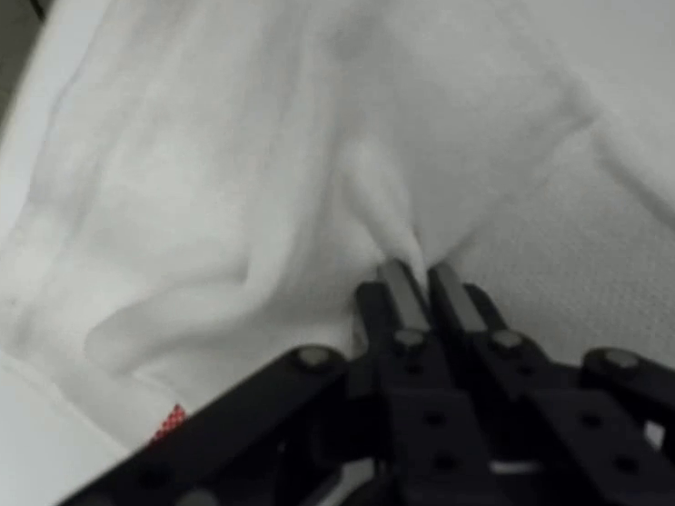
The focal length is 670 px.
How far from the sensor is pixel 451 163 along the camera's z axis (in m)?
0.161

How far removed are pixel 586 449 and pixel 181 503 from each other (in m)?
0.056

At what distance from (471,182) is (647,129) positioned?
0.142ft

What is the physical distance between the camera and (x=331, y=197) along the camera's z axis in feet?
0.538

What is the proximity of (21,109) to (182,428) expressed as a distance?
0.438 ft

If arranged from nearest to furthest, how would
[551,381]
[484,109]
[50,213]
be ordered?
[551,381], [484,109], [50,213]

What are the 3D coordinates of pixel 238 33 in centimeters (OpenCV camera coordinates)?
(-2.5, -5.5, 16.5)

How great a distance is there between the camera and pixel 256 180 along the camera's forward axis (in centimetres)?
16.9

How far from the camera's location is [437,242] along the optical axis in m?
0.166

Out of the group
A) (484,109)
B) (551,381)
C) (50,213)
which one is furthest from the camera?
(50,213)

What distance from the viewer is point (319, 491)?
12.3 centimetres

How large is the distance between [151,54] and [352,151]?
0.058 meters

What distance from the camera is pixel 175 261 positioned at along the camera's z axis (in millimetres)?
178

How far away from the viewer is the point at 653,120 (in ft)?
0.539

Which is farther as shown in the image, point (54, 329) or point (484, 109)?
point (54, 329)

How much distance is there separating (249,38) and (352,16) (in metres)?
0.027

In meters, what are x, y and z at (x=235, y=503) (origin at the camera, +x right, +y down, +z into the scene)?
(-0.015, 0.036, 0.096)

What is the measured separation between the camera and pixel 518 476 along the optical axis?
100 millimetres

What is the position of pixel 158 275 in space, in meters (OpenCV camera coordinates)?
(-0.049, 0.006, 0.180)

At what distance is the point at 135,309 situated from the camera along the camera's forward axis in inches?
7.14

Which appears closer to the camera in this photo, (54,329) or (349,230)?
(349,230)

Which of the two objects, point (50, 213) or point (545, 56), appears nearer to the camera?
point (545, 56)

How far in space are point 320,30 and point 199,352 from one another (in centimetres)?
9.0
